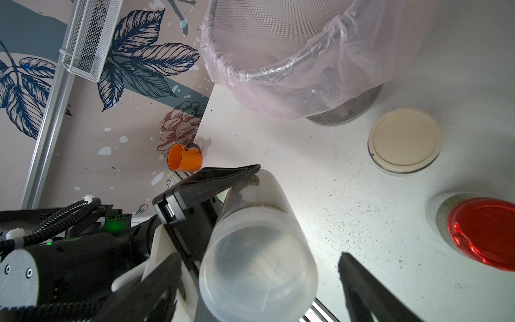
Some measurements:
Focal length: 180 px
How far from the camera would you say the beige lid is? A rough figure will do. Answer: 24 cm.
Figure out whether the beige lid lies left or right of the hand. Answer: Right.
